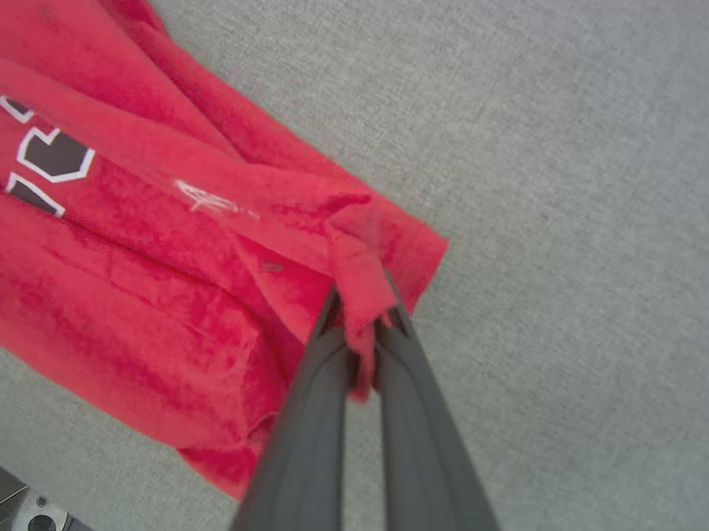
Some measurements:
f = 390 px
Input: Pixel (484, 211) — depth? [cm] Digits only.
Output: 16.1
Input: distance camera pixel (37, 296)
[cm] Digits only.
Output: 15.8
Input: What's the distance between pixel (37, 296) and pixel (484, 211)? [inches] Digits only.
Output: 7.5
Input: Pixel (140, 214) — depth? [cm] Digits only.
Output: 15.8
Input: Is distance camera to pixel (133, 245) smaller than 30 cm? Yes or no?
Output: yes
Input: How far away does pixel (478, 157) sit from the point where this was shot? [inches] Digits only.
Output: 6.4
